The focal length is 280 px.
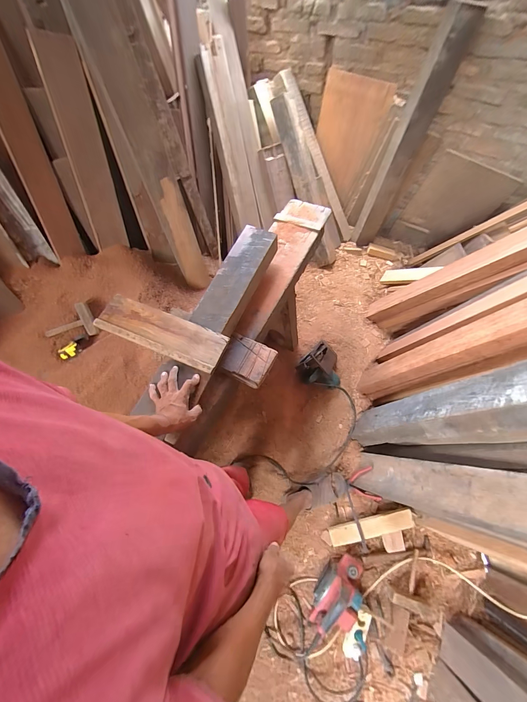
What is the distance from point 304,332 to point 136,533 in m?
1.35

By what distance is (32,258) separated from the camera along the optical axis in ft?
2.97

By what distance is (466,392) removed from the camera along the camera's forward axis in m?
0.80

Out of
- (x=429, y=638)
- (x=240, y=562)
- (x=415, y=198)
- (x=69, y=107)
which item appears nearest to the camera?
(x=240, y=562)

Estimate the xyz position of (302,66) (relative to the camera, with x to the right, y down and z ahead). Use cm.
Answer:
(17.7, -130.4, 130.0)

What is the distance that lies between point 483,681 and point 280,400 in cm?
112.3

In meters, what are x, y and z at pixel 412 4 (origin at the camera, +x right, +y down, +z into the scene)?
(0.568, -1.326, 1.087)

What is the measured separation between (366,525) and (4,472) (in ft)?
4.04

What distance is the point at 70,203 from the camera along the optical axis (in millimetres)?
929

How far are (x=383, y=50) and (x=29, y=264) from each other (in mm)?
1652

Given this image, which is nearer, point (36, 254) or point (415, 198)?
point (36, 254)

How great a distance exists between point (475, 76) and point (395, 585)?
6.834 ft

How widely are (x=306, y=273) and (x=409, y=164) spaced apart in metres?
0.76

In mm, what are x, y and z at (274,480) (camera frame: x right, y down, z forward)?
(51, 573, 1258)

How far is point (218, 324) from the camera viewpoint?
0.80m

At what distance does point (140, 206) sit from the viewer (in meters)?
1.03

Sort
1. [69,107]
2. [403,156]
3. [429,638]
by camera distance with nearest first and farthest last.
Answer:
[69,107], [429,638], [403,156]

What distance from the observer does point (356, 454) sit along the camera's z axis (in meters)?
1.25

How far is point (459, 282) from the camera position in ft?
3.60

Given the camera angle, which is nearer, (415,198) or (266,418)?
(266,418)

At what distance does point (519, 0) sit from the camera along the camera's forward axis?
1006 mm

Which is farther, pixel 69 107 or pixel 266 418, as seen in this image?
pixel 266 418

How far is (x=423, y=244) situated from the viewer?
5.932 feet
